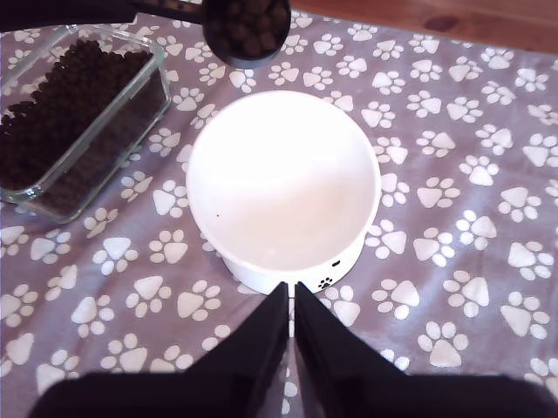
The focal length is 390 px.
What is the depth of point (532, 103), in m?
0.38
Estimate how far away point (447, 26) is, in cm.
44.7
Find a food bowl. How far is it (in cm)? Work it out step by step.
Location: (283, 174)
Edges: (227, 106), (347, 271)
Size in the image = √((347 − 227)² + (271 − 106)²) = 204 px
Actual size ≈ 14.9 cm
Distance = focal length × actual size ÷ size in the image = 390 × 14.9 ÷ 204 = 28.5 cm
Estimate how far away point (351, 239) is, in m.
0.26
